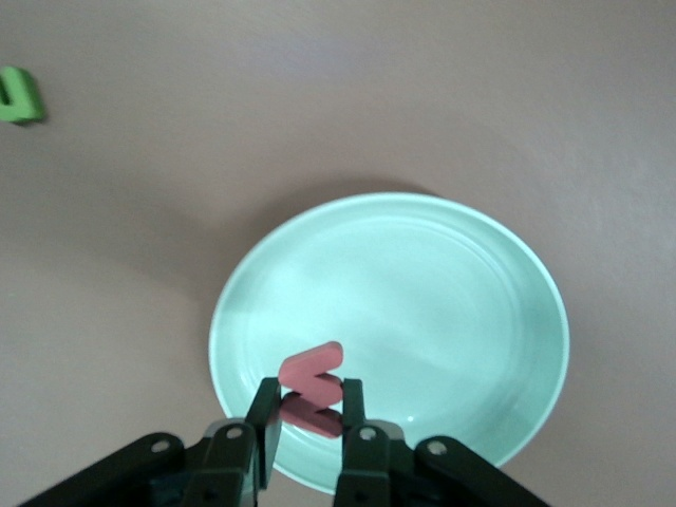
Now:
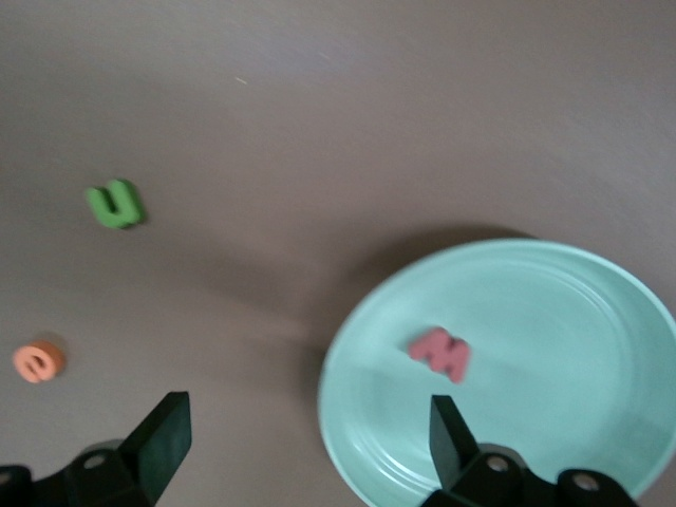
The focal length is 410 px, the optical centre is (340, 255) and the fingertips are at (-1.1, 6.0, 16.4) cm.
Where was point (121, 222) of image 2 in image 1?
[14, 117]
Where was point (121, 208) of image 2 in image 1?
[16, 101]
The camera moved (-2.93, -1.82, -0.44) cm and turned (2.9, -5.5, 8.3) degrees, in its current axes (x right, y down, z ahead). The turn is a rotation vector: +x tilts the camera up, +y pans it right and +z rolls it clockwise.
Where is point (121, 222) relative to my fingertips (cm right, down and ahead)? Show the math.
Match in image 1: (14, 117)
Lens distortion: small
With the camera's turn undone = (14, 117) rotated by (-2.9, 5.5, -8.3) degrees = (64, 190)
Shift in x = 64 - 121 = -57 px
Pixels from centre = 64 - 340 = -276 px
Depth = (focal length * move right - pixels from centre * move ahead) / shift = (410 * (-2.93) - (-276) * (-0.44)) / (-57) = (-1201.3 - 121.44) / (-57) = -1322.74 / (-57) = 23.2 cm
Right of the camera = (x - centre x) * depth / focal length = (121 - 340) * 23.2 / 410 = -12.4 cm
Down from the camera = (y - centre y) * depth / focal length = (222 - 255) * 23.2 / 410 = -1.9 cm
From the fingertips = (right, down, depth) - fingertips = (-12.4, -1.9, 23.2) - (-1.1, 6.0, 16.4) = (-11.3, -7.9, 6.8) cm
Would the fingertips close on that exact spot? no
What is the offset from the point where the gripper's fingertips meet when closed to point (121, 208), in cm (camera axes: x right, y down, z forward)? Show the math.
Match in image 1: (16, 101)
Lens distortion: small
With the camera's turn undone = (16, 101) rotated by (-2.9, 5.5, -8.3) degrees = (64, 175)
Shift in x = 64 - 121 = -57 px
Pixels from centre = 64 - 340 = -276 px
Depth = (focal length * move right - pixels from centre * move ahead) / shift = (410 * (-2.93) - (-276) * (-0.44)) / (-57) = (-1201.3 - 121.44) / (-57) = -1322.74 / (-57) = 23.2 cm
Right of the camera = (x - centre x) * depth / focal length = (121 - 340) * 23.2 / 410 = -12.4 cm
Down from the camera = (y - centre y) * depth / focal length = (208 - 255) * 23.2 / 410 = -2.7 cm
From the fingertips = (right, down, depth) - fingertips = (-12.4, -2.7, 23.2) - (-1.1, 6.0, 16.4) = (-11.3, -8.7, 6.8) cm
Would the fingertips close on that exact spot? no
